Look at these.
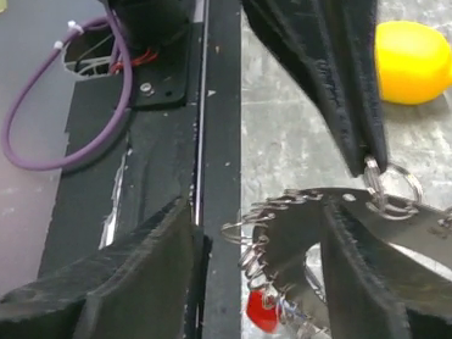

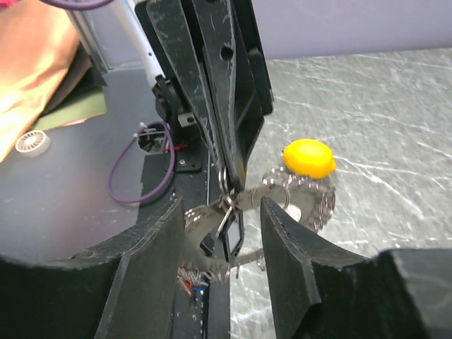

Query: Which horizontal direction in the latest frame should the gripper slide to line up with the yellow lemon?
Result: Right
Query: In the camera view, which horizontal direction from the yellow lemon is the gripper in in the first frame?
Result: Left
